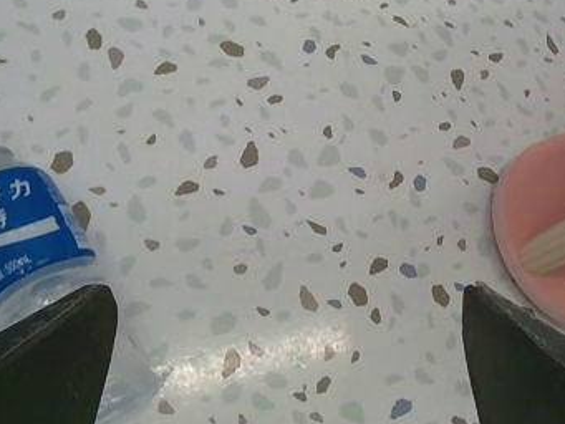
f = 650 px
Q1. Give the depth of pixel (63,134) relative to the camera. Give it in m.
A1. Around 0.485 m

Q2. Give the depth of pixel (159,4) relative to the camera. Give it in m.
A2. Around 0.551 m

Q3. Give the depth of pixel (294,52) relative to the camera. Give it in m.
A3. Around 0.569 m

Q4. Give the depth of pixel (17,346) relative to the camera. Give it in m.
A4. Around 0.107 m

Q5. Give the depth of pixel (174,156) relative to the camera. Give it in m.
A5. Around 0.501 m

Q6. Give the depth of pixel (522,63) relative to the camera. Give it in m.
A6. Around 0.639 m

